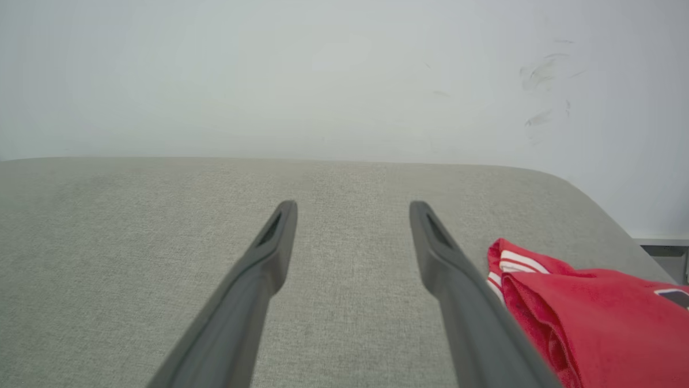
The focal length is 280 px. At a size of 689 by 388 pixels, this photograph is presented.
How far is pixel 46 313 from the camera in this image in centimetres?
22.3

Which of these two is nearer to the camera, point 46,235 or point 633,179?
point 46,235

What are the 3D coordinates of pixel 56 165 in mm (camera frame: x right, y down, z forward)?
(-509, -51, 479)

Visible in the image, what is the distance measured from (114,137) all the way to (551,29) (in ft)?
3.149

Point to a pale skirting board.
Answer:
[666,240]

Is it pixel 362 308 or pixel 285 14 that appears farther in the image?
pixel 285 14

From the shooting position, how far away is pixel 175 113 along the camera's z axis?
2.055ft

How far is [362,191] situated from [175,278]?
224mm

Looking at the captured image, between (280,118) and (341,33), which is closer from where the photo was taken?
(341,33)

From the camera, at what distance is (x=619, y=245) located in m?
0.292

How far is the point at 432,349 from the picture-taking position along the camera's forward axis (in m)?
0.201

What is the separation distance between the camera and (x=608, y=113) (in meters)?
0.529

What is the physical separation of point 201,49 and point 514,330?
26.08 inches

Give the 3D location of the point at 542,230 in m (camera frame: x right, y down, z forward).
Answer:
(0.221, 0.041, 0.306)

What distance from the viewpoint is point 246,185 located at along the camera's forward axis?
38.4cm

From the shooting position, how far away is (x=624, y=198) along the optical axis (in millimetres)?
623

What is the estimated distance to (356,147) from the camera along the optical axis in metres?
0.625

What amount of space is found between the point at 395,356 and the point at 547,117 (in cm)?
57.6
